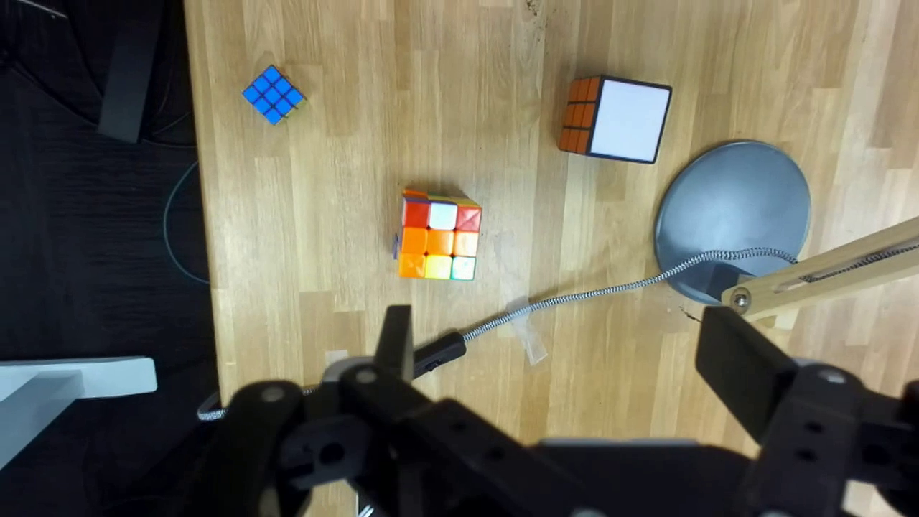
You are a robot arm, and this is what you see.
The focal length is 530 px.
(1) Can the hand, opened 100 mm, get around the multicoloured cube located at 441,220? Reply YES or NO.
Solution: YES
(2) Where along the depth axis is the multicoloured cube located at 441,220, counting from the camera? Reply in plain English.
Solution: The z-distance from the camera to the multicoloured cube located at 441,220 is 367 mm.
